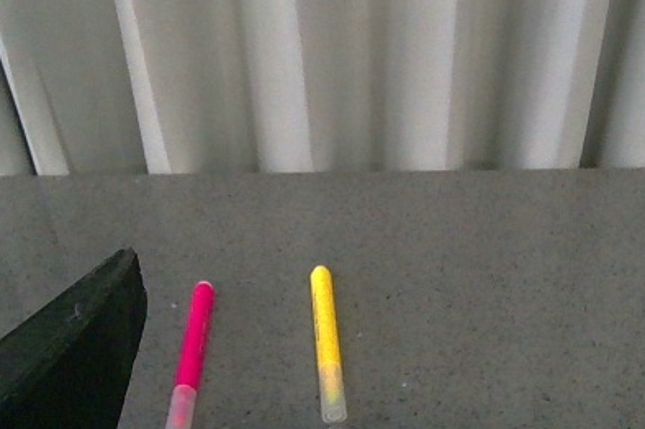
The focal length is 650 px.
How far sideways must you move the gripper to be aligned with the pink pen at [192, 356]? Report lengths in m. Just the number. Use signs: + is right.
-0.114

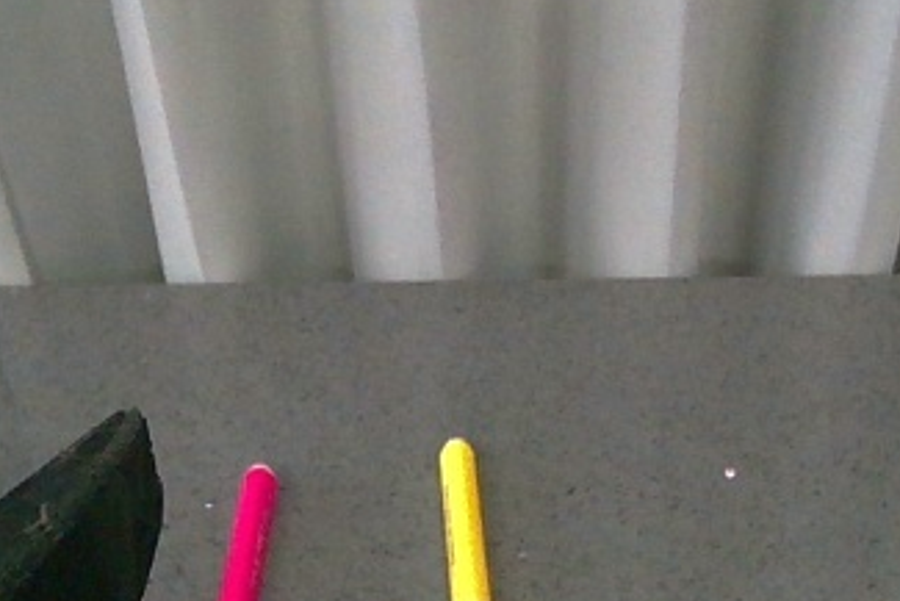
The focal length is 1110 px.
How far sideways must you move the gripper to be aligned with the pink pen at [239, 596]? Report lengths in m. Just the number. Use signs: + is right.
-0.114

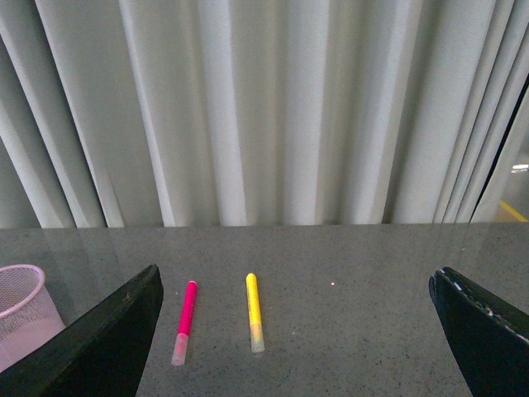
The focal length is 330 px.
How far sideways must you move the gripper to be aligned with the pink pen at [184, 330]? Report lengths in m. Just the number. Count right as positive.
-0.113

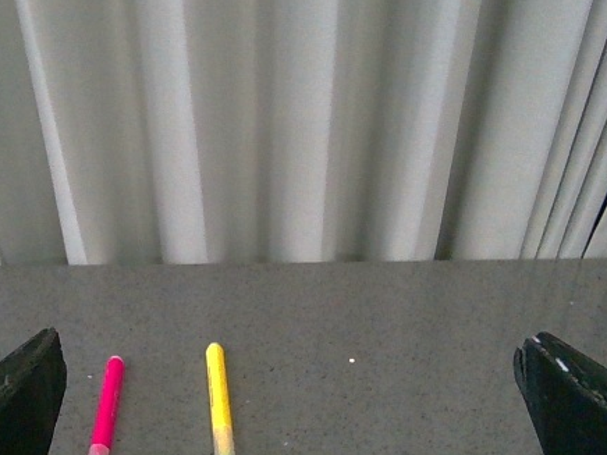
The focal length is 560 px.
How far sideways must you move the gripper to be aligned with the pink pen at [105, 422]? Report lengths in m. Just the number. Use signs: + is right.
-0.114

